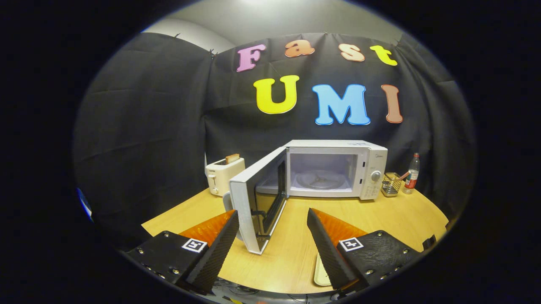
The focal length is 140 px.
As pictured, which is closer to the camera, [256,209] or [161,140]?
[256,209]

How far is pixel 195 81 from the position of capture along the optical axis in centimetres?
75.5

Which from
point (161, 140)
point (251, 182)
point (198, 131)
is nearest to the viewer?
point (251, 182)

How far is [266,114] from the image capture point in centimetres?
85.6

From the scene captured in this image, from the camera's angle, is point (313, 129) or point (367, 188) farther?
point (313, 129)

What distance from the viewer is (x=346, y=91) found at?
2.184 feet

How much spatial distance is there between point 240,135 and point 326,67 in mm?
799

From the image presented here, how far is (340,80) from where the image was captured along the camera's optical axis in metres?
0.659

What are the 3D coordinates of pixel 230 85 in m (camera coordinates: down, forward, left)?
(-0.635, 0.888, 0.337)

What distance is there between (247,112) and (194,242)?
0.922 m

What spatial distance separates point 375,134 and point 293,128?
51.7cm

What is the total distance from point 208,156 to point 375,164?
1072 mm

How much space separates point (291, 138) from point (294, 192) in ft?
1.400

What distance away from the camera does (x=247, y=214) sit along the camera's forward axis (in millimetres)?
214

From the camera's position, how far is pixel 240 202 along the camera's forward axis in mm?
209

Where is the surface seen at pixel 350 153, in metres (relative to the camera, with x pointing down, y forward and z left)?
(-0.017, 0.436, -0.268)

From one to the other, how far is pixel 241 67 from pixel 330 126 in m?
0.851

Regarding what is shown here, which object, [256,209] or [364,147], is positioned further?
[364,147]

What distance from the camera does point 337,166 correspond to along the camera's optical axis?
673 millimetres

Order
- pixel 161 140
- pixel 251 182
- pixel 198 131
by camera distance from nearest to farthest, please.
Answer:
pixel 251 182 < pixel 161 140 < pixel 198 131

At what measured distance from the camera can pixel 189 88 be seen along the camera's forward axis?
0.728m

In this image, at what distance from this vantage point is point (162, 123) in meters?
0.606

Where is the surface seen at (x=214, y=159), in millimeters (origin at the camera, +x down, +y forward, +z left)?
(16, 997, 462)
